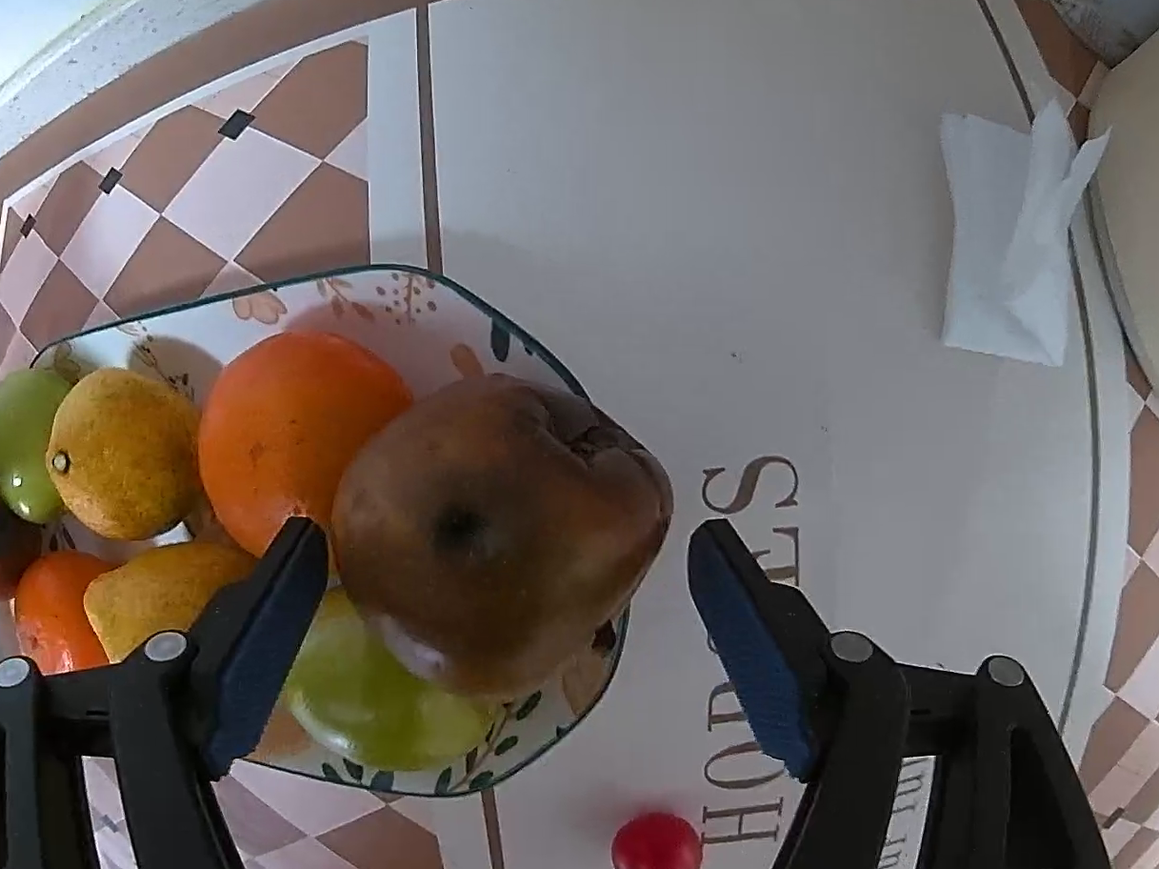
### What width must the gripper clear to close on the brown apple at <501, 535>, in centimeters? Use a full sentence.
Width-wise, the brown apple at <501, 535> comes in at 5.1 cm.

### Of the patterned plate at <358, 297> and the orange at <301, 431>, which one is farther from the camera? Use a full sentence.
Between the orange at <301, 431> and the patterned plate at <358, 297>, the one lying at greater depth is the patterned plate.

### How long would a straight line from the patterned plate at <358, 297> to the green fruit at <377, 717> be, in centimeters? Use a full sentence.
distance from the patterned plate at <358, 297> to the green fruit at <377, 717> is roughly 11.1 cm

